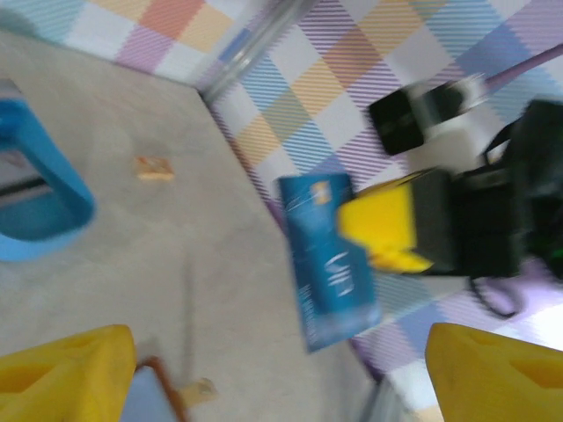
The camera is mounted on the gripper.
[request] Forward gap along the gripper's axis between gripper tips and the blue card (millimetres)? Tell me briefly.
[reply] 79 mm along the approach axis.
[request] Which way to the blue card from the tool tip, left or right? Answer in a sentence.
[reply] I'd say right.
